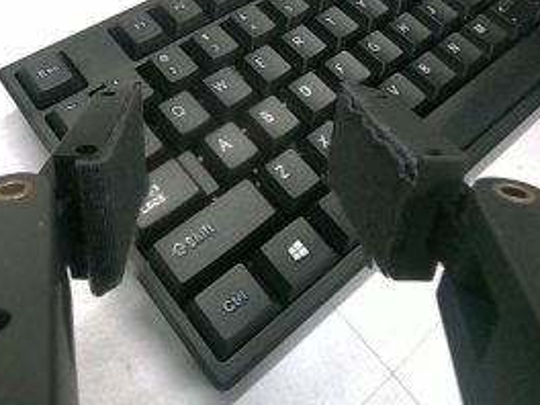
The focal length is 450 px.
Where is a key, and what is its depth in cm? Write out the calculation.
Pixel: (197, 250)
Endpoints: (162, 278), (265, 201)
Size in the image = sqrt((265 - 162)^2 + (278 - 201)^2) = 129 px
Actual size ≈ 3.8 cm
Distance = focal length * actual size / size in the image = 450 * 3.8 / 129 = 13.3 cm
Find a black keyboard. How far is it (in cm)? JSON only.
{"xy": [451, 11], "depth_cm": 18.4}
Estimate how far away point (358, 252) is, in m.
0.134
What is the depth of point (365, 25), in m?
0.179
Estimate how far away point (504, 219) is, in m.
0.068
